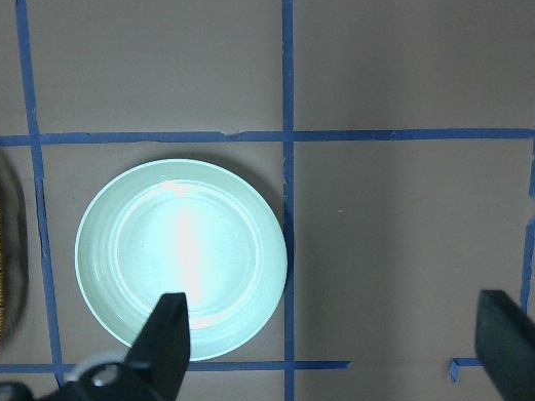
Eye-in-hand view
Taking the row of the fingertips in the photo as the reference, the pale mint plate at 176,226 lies above it.
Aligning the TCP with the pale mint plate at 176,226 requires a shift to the left.
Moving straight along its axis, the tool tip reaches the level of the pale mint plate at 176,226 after 29.3 cm.
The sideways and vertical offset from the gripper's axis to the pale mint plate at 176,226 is 13.4 cm left and 5.9 cm down.
